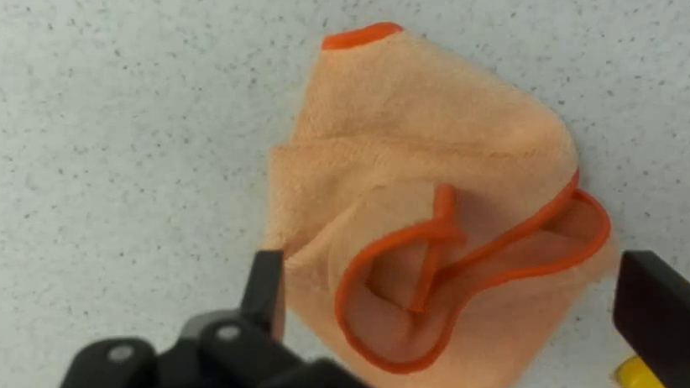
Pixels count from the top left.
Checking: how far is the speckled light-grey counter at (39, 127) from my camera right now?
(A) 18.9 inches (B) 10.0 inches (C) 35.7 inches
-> B
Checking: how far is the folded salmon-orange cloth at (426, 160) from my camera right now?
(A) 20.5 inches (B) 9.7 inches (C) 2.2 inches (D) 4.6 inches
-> B
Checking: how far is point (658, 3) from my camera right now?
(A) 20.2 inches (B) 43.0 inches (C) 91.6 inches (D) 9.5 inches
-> D
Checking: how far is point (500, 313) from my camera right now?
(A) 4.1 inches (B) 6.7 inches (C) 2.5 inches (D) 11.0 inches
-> D
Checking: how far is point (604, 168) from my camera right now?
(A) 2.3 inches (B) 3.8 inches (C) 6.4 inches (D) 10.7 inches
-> D
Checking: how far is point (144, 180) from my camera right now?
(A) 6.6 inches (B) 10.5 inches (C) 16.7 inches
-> B
